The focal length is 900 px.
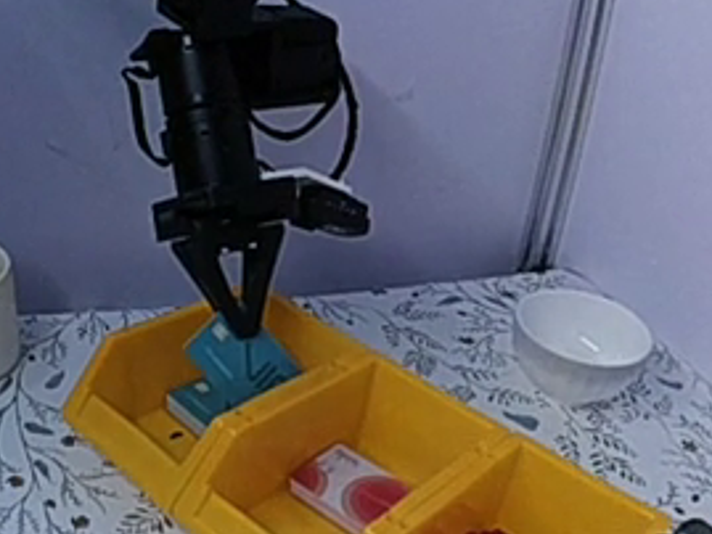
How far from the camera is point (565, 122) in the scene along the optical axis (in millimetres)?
934

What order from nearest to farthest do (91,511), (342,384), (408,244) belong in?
(91,511), (342,384), (408,244)

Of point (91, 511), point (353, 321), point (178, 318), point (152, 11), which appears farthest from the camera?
point (353, 321)

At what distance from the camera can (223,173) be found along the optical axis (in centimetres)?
56.6

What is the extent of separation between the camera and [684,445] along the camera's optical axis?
704mm

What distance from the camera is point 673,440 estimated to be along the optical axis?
71.3cm

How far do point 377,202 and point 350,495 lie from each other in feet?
1.279

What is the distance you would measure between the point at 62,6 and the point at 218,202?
26.5 centimetres

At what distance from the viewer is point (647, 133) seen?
0.847 meters

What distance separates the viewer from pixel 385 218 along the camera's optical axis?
0.919 m

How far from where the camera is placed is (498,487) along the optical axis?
22.09 inches

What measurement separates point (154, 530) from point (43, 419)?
0.440 ft

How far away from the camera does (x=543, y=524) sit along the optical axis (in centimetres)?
55.7

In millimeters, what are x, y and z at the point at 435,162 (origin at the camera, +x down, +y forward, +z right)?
(-105, 909, 81)

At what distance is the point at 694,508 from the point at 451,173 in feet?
1.418

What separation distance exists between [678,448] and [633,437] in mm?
39

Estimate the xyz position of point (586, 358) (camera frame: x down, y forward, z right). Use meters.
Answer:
(0.080, 0.755, 0.196)

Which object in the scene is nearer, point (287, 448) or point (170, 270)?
point (287, 448)

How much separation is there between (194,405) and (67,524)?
14.0 cm

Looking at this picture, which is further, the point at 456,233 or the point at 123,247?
the point at 456,233

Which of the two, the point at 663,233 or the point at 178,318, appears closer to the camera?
the point at 178,318

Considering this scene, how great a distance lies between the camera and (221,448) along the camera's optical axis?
1.739ft

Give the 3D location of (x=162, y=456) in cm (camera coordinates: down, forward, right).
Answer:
(12.0, 55.0, -11.8)
